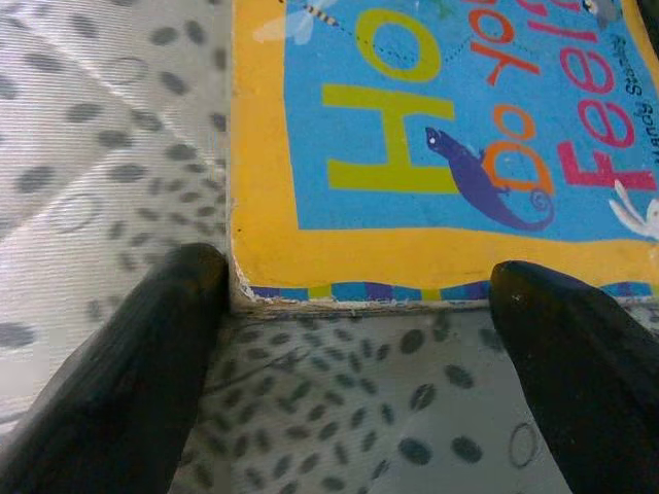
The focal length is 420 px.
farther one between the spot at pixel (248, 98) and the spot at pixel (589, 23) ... the spot at pixel (589, 23)
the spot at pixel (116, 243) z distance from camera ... 10 centimeters
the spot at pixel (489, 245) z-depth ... 11 centimeters
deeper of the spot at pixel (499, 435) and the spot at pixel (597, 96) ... the spot at pixel (597, 96)
